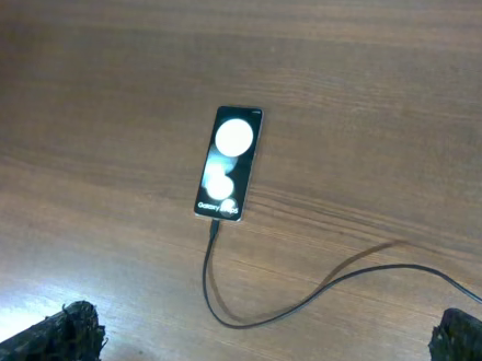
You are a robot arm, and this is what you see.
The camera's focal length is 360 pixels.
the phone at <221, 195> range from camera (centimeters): 50
